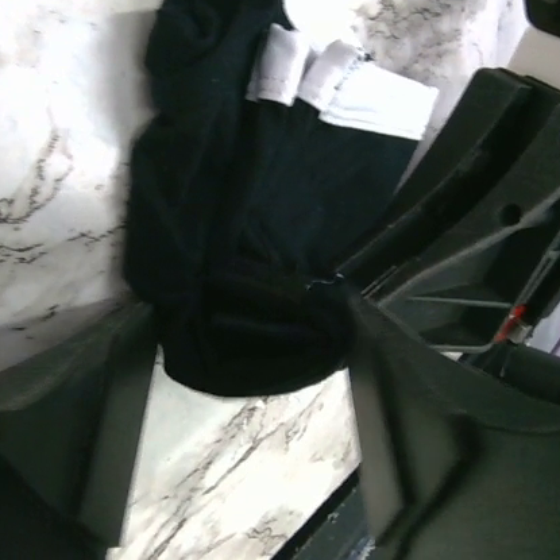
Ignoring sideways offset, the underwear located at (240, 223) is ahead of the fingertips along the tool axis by 0.021 metres.
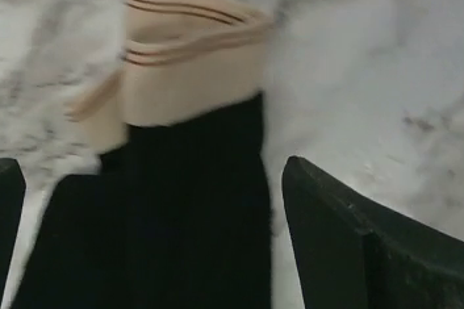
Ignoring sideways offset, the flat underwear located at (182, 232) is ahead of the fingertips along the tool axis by 0.023 metres.
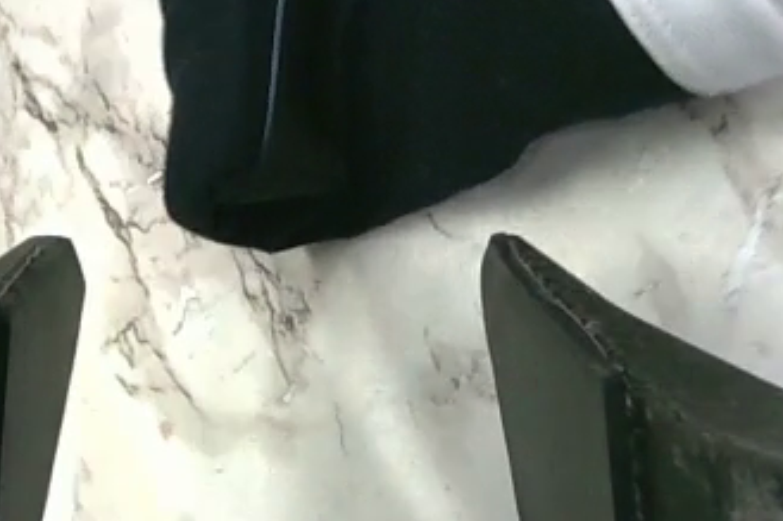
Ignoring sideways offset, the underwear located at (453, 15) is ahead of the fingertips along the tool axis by 0.049 metres.
